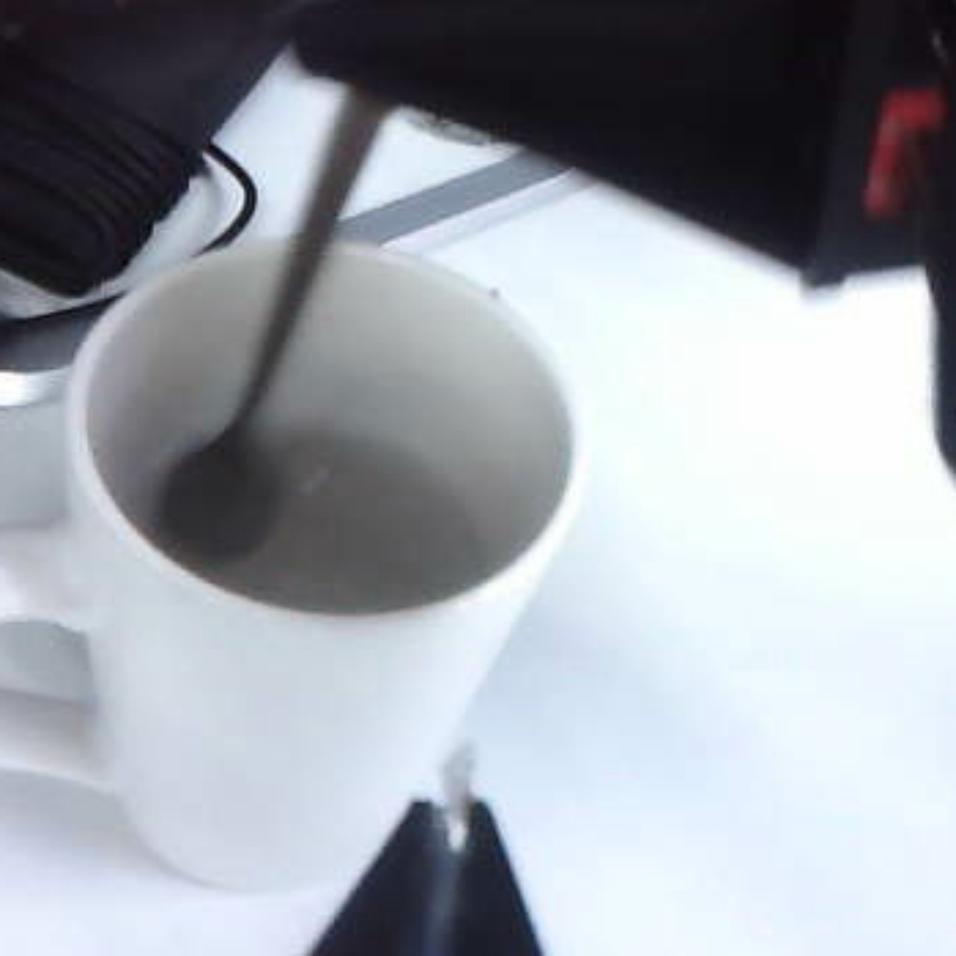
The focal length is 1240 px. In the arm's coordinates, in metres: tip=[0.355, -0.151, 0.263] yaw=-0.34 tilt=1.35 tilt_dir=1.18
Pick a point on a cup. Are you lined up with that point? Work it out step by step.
Cup: at (319, 645)
Spot straight below the gripper: below the image
Error right in the image ≈ -0.014 m
Error up in the image ≈ 0.057 m
Image right, in the arm's axes = (cos(yaw), sin(yaw)) = (cos(-0.34), sin(-0.34)) = (0.943, -0.333)
Image up, in the arm's axes = (-sin(yaw), cos(yaw)) = (0.333, 0.943)
Move = error right × image right + error up × image up = -0.014 × (0.943, -0.333) + 0.057 × (0.333, 0.943) = (0.006, 0.058) m
New position = tip + move = (0.355, -0.151) + (0.006, 0.058) = (0.361, -0.093) m
Distance to move = √(0.006² + 0.058²) = 0.058 m
Lined up (within 0.02 m)? 0.058 ≥ 0.02, so no
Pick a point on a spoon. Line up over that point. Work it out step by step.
Spoon: at (297, 305)
Spot straight below the gripper: below the image
Error right in the image ≈ -0.030 m
Error up in the image ≈ 0.126 m
Image right, in the arm's axes = (cos(yaw), sin(yaw)) = (cos(-0.34), sin(-0.34)) = (0.943, -0.333)
Image up, in the arm's axes = (-sin(yaw), cos(yaw)) = (0.333, 0.943)
Move = error right × image right + error up × image up = -0.030 × (0.943, -0.333) + 0.126 × (0.333, 0.943) = (0.014, 0.129) m
New position = tip + move = (0.355, -0.151) + (0.014, 0.129) = (0.369, -0.022) m
Distance to move = √(0.014² + 0.129²) = 0.130 m
Lined up before moving (within 0.02 m)? 0.130 ≥ 0.02, so no
